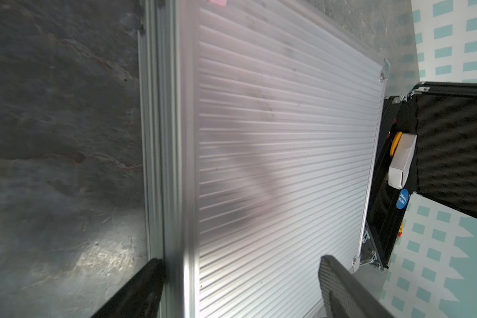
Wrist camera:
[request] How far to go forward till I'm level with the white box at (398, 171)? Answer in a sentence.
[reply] Depth-wise, along the approach, the white box at (398, 171) lies in front of the fingers by 22.9 cm.
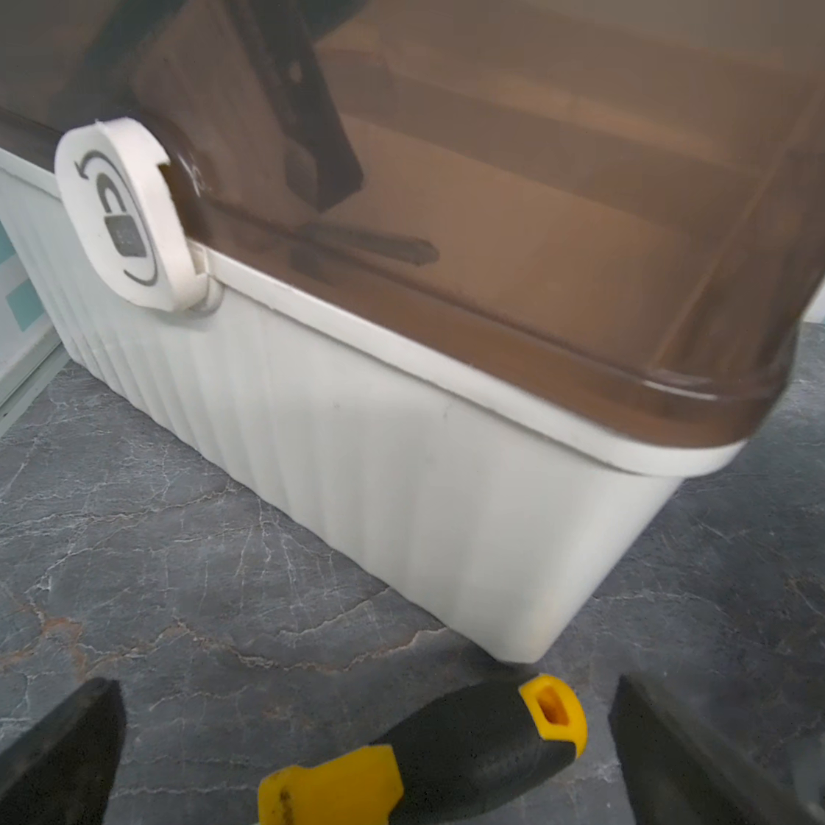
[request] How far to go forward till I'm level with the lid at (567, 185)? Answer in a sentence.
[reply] Depth-wise, along the approach, the lid at (567, 185) lies in front of the fingers by 3.8 cm.
